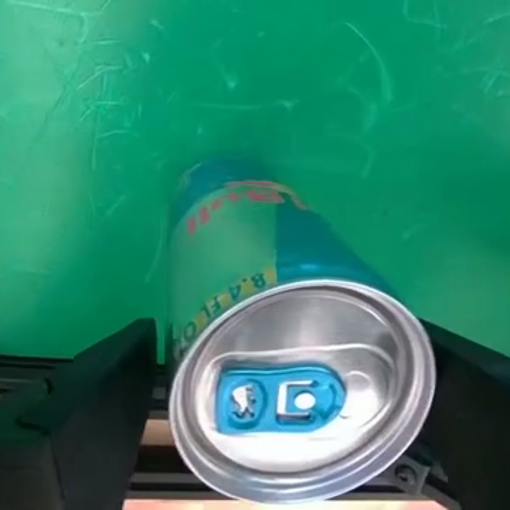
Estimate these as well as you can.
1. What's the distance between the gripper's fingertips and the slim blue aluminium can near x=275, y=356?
20 millimeters
